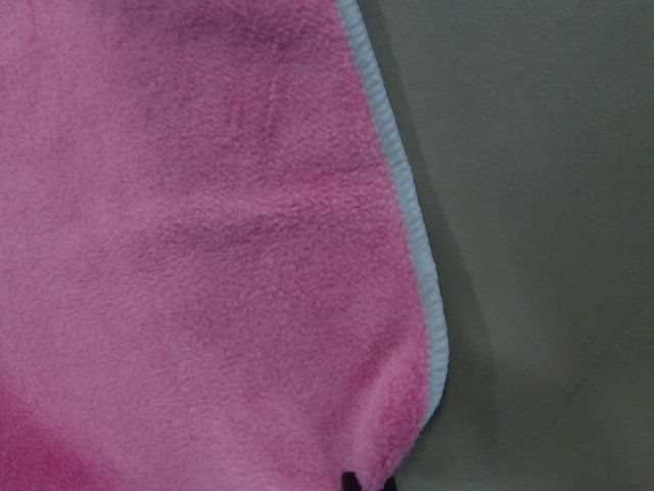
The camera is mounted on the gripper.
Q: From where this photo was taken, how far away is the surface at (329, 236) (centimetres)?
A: 15 centimetres
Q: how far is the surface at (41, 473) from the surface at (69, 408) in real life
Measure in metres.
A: 0.03 metres
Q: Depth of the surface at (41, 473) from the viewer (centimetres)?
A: 19 centimetres
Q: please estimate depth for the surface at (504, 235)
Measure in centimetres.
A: 14 centimetres
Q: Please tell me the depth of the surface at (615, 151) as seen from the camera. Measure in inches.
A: 5 inches
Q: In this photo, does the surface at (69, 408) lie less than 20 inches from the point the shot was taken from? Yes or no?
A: Yes
